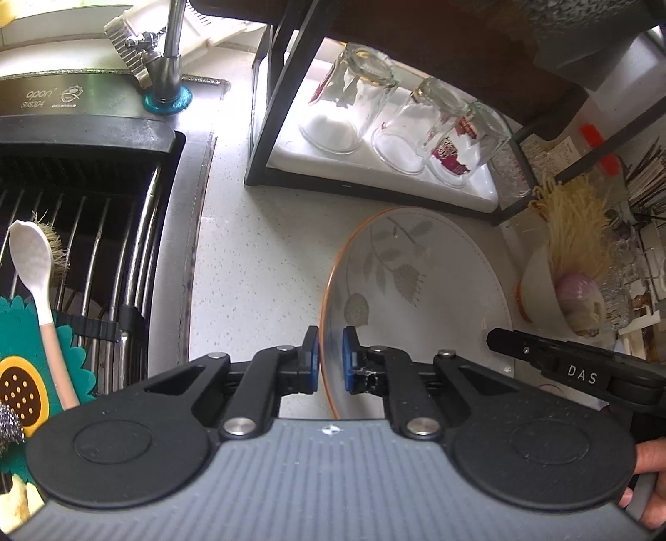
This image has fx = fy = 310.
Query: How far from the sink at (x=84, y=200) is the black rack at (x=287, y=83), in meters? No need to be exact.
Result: 0.23 m
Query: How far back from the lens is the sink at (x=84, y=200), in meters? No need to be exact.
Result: 0.22 m
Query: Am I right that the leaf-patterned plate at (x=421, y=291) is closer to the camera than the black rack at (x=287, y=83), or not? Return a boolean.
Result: false
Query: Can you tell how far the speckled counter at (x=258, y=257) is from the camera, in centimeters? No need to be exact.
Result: 20 cm
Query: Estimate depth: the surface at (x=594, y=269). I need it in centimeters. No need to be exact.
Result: 26 cm
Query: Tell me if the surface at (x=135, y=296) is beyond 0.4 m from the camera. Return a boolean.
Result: false
